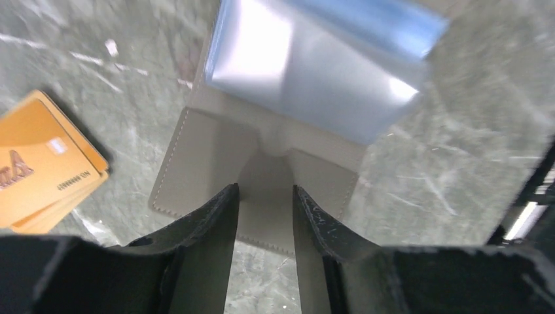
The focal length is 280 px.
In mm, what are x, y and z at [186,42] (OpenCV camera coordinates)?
(-47, -61, 148)

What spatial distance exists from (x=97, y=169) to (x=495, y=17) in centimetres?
23.3

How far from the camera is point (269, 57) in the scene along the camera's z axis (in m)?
0.14

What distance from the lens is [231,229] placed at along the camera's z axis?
0.414ft

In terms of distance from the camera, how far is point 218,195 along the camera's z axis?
0.12m

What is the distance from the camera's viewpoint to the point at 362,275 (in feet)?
0.14

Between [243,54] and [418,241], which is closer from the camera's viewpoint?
[243,54]

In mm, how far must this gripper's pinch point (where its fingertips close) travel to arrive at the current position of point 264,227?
33

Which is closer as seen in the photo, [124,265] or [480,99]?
[124,265]

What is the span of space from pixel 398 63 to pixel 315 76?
41 millimetres

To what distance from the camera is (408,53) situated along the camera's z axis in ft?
0.46

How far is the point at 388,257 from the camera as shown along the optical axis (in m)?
0.03

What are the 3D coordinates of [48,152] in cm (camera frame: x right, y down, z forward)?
(-13.4, -0.4, 16.4)

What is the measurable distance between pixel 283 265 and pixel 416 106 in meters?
0.14

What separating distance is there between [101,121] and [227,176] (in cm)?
8.1

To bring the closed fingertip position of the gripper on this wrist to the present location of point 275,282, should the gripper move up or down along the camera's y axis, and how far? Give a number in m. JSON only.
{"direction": "down", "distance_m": 0.075}

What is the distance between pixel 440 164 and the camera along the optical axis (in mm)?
171

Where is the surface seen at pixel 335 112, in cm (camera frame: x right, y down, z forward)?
(3.2, -2.5, 15.3)

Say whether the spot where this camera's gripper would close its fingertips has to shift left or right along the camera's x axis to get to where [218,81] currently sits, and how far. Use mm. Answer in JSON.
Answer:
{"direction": "left", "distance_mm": 24}

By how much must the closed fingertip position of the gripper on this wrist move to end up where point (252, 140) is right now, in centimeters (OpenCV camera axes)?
(-0.8, -2.8, 1.1)

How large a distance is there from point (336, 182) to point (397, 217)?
0.05 metres

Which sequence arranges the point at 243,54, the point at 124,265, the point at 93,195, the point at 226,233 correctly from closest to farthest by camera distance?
the point at 124,265, the point at 226,233, the point at 243,54, the point at 93,195

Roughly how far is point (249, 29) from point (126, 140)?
98mm

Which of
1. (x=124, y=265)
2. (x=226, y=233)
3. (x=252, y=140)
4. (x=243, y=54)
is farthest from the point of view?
(x=252, y=140)

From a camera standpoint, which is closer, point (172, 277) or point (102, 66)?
point (172, 277)

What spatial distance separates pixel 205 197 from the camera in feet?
0.55

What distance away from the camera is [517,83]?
0.501ft
